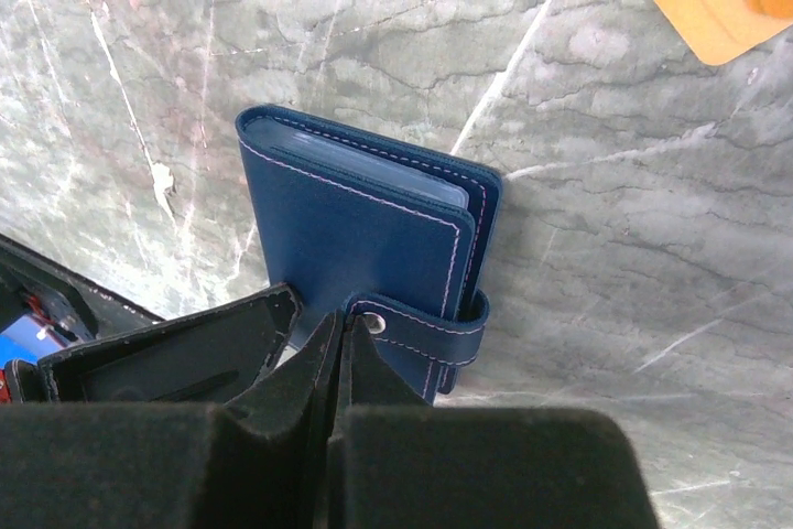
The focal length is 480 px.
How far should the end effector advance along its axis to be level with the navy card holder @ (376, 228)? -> About 7 mm
